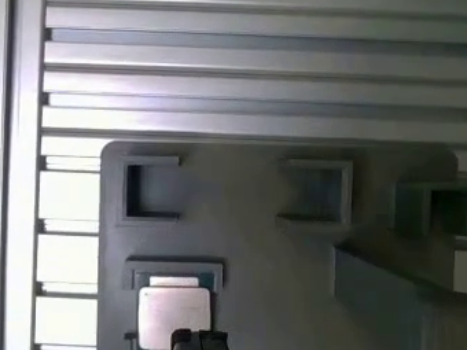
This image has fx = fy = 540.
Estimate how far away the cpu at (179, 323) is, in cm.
32.2
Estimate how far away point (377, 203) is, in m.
0.329
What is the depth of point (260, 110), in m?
0.335
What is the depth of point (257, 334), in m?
0.333
